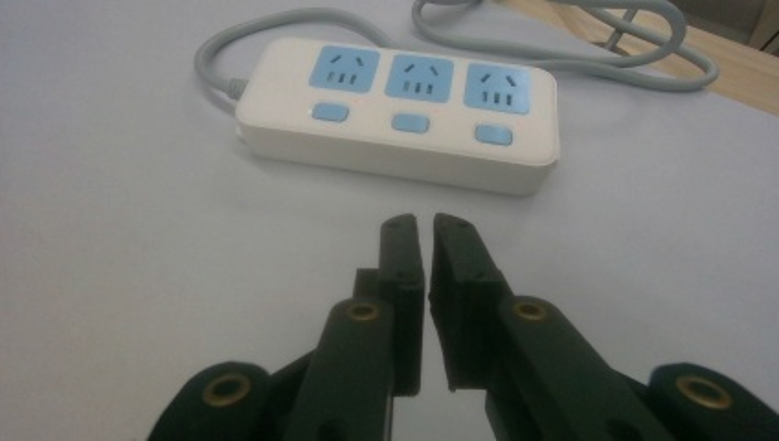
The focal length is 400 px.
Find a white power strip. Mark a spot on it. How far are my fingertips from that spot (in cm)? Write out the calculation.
Where the fingertips would meet: pixel (420, 243), depth: about 11.2 cm
White power strip: pixel (445, 120), depth: about 20.3 cm
Forward = object depth - fingertip depth = 20.3 - 11.2 = 9.1 cm
Right of the fingertips: about 2.0 cm
Down from the fingertips: about -5.7 cm
Distance = sqrt(forward^2 + right^2 + down^2) = sqrt(9.1^2 + 2.0^2 + (-5.7)^2) = 10.9 cm
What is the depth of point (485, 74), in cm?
21.9
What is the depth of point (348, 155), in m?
0.210
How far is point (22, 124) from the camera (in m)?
0.242
